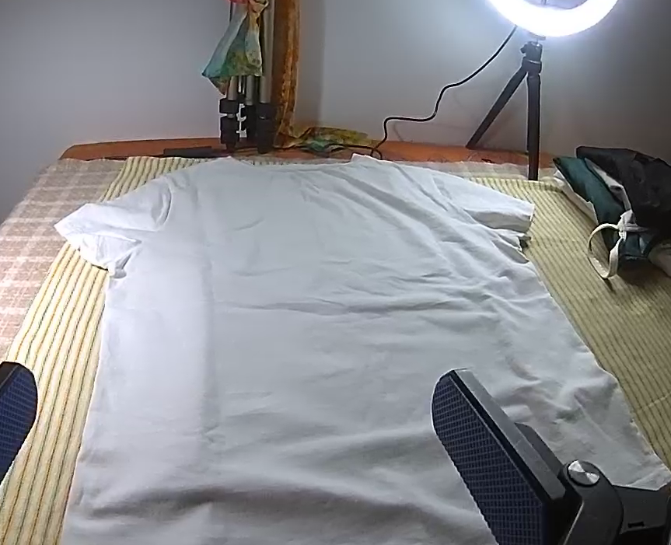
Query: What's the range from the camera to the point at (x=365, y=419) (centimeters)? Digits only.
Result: 33.0
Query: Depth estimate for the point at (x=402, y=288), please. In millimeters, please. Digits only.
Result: 448
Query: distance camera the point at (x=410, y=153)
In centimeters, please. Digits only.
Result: 71.2
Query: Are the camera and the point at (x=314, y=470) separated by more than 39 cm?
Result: no
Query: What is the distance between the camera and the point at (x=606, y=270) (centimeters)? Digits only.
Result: 51.0
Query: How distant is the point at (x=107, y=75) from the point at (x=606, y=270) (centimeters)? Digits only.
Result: 73.6
